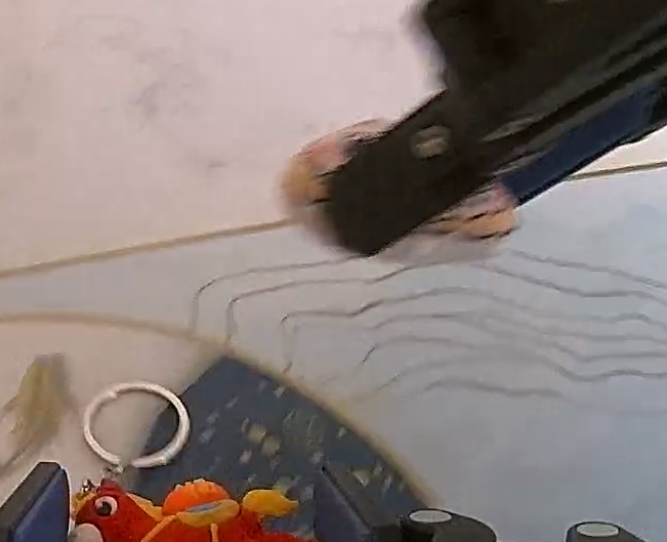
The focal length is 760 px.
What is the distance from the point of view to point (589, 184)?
31.5 cm

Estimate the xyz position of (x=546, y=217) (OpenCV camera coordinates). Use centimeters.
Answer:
(8.4, -2.1, 29.3)

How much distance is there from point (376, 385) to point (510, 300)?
0.208 feet

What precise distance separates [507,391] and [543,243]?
7.6 cm

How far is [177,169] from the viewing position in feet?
0.94

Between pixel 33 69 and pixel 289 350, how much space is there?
20.2cm

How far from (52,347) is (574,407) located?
15.9 cm

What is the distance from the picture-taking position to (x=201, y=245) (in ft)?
0.84

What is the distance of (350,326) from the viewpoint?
0.24 m

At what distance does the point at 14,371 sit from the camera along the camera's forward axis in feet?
0.68

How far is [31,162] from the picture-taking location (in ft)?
0.92

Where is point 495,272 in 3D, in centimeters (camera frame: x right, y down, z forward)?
(5.7, 0.0, 26.6)

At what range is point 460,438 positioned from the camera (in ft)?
0.70

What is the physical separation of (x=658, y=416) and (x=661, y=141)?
17.7 cm

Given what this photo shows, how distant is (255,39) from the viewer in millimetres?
372

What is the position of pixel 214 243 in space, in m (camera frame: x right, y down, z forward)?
(-0.040, -0.009, 0.258)

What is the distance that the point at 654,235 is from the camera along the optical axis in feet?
0.97
